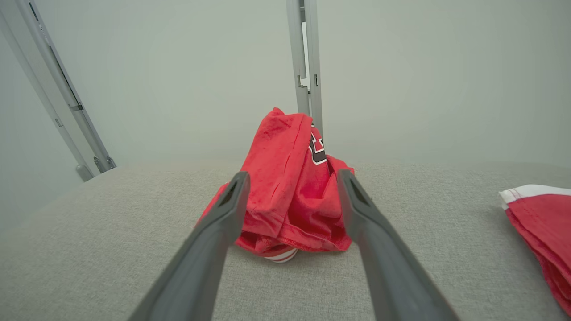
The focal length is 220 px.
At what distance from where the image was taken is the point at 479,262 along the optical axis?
0.214m

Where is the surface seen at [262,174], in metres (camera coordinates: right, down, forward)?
(-0.025, 0.017, 0.234)

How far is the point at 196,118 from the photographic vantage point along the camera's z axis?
83.9cm

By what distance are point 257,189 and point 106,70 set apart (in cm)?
99.3

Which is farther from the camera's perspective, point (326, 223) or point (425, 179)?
point (425, 179)

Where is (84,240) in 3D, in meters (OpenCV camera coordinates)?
(-0.303, 0.122, 0.319)

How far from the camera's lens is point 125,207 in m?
0.382

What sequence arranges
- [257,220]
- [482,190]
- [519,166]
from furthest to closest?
[519,166] → [482,190] → [257,220]

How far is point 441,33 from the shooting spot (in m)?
0.529

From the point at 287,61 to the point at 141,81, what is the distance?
57.7 centimetres

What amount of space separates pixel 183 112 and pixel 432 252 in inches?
34.21

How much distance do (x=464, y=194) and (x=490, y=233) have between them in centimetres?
7.7

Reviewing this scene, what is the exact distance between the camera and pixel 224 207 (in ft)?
0.284

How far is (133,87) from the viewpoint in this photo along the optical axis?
33.28 inches

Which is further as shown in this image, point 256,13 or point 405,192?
point 256,13

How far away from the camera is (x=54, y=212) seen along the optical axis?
415 mm

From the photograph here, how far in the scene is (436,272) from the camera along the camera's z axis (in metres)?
0.211

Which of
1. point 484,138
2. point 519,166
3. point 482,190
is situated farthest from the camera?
point 484,138

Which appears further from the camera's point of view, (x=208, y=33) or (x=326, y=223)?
(x=208, y=33)

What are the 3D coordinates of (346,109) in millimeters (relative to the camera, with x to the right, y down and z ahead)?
(188, -152, 676)

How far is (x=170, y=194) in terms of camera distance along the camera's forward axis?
1.304 ft

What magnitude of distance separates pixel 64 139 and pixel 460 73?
145.8cm

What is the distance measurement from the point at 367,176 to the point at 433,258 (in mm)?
174
